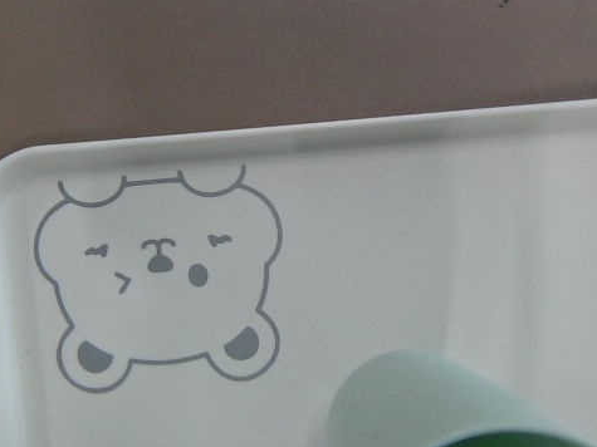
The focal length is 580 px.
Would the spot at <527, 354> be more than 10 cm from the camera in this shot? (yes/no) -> Yes.
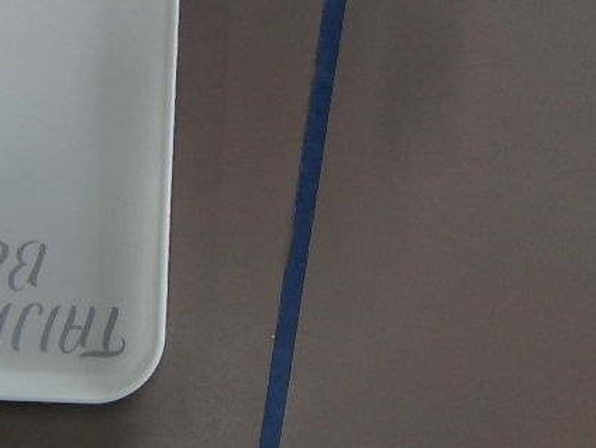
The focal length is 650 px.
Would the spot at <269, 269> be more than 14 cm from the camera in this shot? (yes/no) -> Yes.
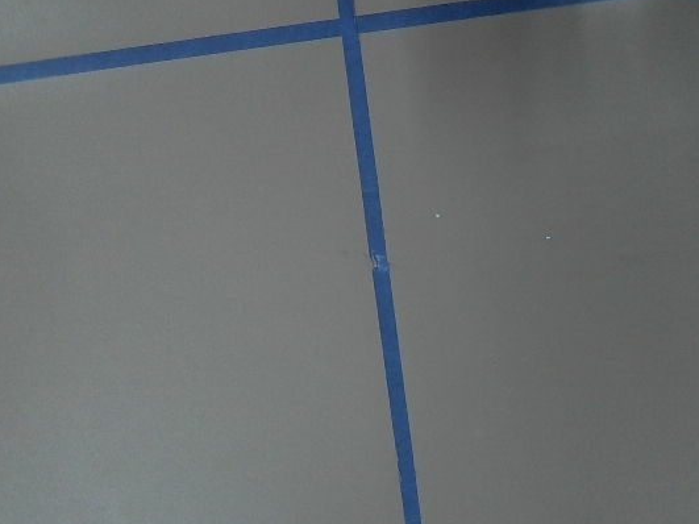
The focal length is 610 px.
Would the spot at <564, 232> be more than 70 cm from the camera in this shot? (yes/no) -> No.
